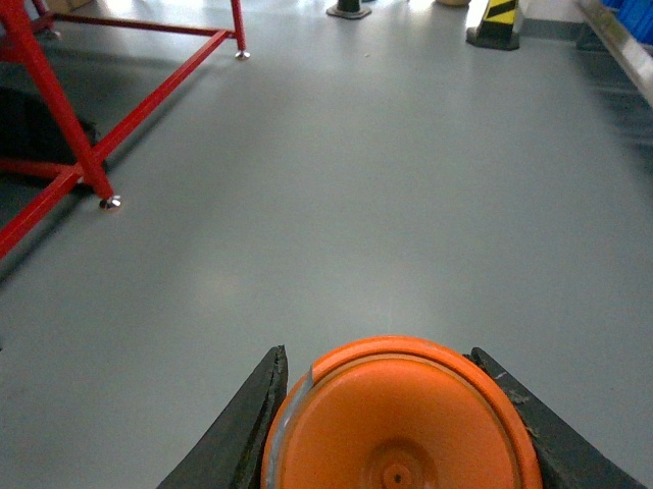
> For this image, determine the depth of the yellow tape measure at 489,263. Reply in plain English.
I don't see a yellow tape measure.
> Is point 395,473 more distant from the camera than 0.026m?
yes
